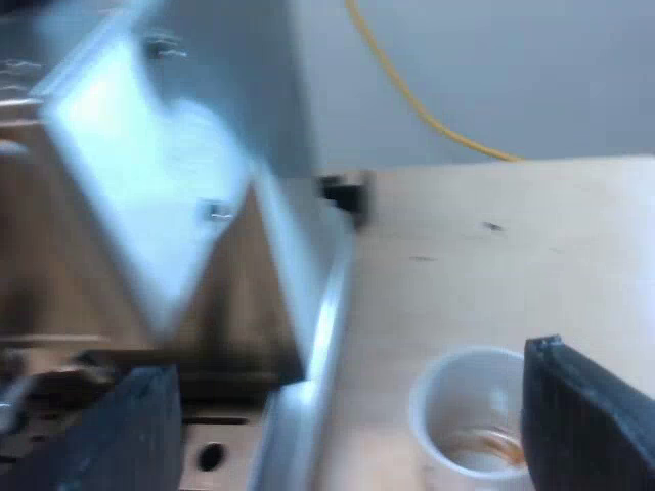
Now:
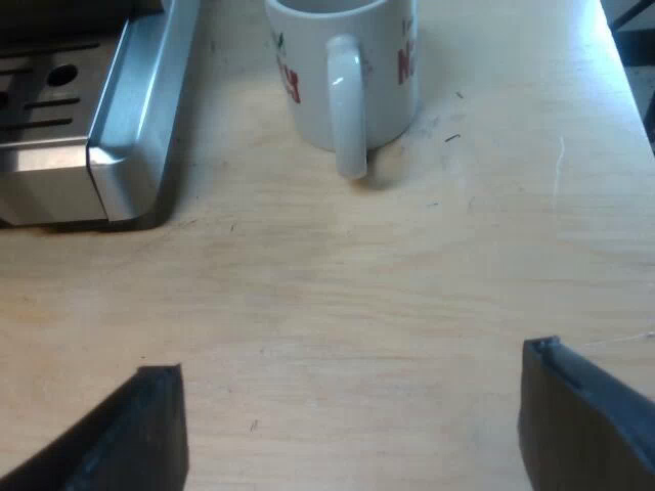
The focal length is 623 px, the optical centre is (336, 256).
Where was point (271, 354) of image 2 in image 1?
out of view
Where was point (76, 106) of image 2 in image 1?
out of view
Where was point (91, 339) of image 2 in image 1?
out of view
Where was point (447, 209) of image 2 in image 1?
out of view
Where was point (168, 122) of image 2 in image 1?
out of view
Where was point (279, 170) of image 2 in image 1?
out of view
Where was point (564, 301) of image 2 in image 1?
out of view
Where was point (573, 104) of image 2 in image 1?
out of view
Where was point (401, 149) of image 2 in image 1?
out of view
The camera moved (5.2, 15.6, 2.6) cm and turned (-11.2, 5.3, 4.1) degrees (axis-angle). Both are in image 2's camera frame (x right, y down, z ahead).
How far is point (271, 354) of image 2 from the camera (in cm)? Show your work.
Match in image 1: out of view, so can't triangulate
Estimated depth: about 30.8 cm
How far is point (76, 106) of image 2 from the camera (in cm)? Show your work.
Match in image 1: out of view, so can't triangulate
Estimated depth: about 34.2 cm
